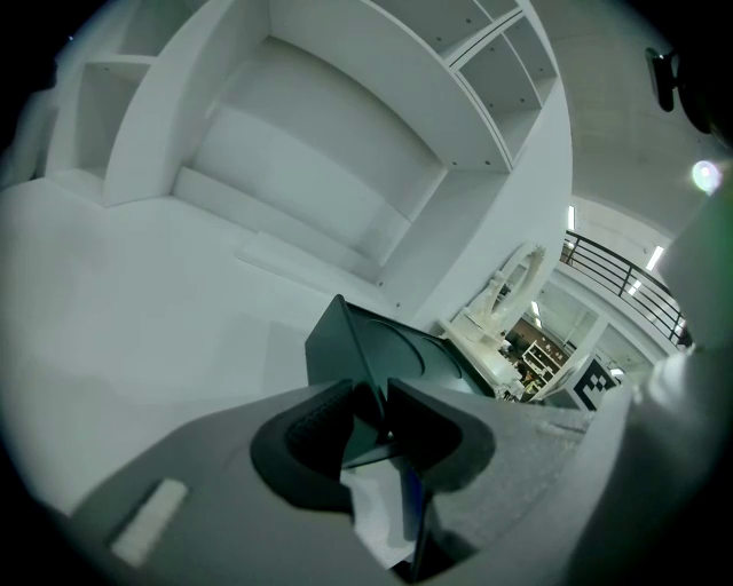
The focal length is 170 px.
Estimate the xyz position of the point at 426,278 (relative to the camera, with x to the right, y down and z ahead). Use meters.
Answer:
(0.158, -0.042, 0.454)

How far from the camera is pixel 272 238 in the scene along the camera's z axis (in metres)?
0.403

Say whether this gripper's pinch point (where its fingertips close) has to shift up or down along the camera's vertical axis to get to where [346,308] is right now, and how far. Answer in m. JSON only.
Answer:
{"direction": "up", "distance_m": 0.040}

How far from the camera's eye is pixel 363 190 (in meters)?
0.471

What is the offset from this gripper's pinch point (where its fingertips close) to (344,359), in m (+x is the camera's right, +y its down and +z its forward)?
(-0.027, 0.000, 0.023)

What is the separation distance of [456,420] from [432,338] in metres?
0.225

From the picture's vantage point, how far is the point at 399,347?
18.1 centimetres

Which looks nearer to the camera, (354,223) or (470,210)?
(470,210)

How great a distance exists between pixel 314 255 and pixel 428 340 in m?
0.387

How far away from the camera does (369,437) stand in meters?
0.094

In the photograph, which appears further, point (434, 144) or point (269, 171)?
point (434, 144)

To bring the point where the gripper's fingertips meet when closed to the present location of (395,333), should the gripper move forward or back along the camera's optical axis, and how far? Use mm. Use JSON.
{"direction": "forward", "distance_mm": 94}

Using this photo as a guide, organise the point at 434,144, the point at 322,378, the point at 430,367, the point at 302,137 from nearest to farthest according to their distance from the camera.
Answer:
the point at 322,378 < the point at 430,367 < the point at 302,137 < the point at 434,144

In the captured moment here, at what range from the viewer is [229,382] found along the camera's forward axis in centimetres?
11.2

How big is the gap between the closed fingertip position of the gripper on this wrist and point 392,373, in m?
0.040

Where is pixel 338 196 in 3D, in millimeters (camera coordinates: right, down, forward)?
(-86, -283, 456)

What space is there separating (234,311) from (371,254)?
0.475 m

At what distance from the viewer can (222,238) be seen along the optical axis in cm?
27.7

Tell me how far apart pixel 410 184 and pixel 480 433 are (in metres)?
0.622

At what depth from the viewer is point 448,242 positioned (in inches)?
16.92

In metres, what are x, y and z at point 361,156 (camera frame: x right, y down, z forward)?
(-0.020, -0.393, 0.415)

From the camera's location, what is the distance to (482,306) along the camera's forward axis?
36.24 inches

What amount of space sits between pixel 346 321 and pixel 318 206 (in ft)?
1.401

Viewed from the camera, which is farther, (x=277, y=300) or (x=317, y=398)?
(x=277, y=300)

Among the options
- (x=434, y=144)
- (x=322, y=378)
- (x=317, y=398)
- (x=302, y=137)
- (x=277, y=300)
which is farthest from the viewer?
(x=434, y=144)

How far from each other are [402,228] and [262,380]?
1.908 ft

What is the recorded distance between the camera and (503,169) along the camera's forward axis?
1.036 feet
